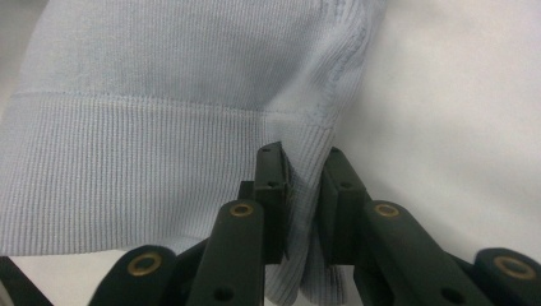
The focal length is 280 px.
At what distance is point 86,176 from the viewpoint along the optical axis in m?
0.10

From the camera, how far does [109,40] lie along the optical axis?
0.11 m

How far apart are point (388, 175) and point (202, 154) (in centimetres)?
8.0

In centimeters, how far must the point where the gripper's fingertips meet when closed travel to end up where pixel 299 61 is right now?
4.9

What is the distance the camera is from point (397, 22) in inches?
5.74

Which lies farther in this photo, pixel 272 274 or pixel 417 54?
pixel 417 54

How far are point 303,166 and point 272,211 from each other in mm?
21

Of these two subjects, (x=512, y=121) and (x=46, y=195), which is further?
(x=512, y=121)

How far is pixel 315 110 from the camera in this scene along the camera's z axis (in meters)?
0.10

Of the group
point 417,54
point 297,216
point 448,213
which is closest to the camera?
point 297,216

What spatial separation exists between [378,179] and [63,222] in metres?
0.12

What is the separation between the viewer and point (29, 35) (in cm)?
19.0

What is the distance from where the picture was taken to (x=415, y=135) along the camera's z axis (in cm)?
12.4

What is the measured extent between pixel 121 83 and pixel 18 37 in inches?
5.93

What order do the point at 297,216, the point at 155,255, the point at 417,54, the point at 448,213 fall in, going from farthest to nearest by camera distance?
the point at 417,54
the point at 448,213
the point at 297,216
the point at 155,255

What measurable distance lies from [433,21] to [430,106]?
5.0cm

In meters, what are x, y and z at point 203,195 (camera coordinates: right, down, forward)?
(-0.027, 0.017, 0.112)

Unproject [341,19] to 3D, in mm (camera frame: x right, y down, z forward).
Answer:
(29, -55, 113)

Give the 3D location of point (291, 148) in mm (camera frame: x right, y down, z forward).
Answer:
(8, -2, 99)

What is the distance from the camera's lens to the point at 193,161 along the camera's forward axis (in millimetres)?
112

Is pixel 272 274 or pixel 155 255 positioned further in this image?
pixel 272 274

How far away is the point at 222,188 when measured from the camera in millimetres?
113

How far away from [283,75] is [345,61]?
0.03 m

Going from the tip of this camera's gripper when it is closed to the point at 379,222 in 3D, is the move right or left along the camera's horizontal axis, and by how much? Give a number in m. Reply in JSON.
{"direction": "right", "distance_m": 0.018}

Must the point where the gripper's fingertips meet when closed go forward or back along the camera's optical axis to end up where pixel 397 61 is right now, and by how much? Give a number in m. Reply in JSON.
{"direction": "forward", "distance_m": 0.026}

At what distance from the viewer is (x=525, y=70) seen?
12.6 cm

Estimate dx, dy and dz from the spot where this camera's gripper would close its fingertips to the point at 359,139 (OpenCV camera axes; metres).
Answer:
(0.032, -0.015, 0.016)
